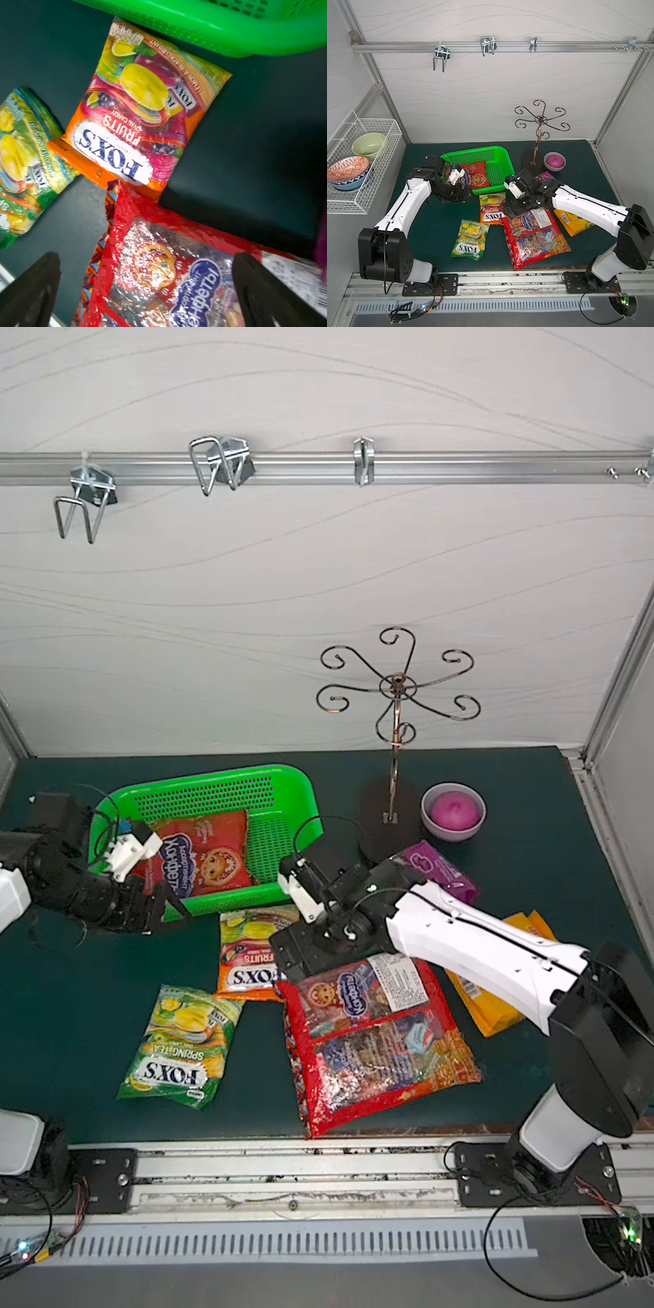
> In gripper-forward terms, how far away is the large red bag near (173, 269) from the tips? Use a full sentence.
Depth-wise, along the approach, the large red bag near (173, 269) lies in front of the fingers by 4.3 centimeters.
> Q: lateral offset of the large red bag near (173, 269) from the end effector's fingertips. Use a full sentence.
Taken left-right from the claw, the large red bag near (173, 269) is located 3.0 centimeters right.
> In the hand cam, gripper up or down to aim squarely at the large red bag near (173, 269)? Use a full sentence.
In image space, the end effector points at the large red bag near (173, 269) after moving down.
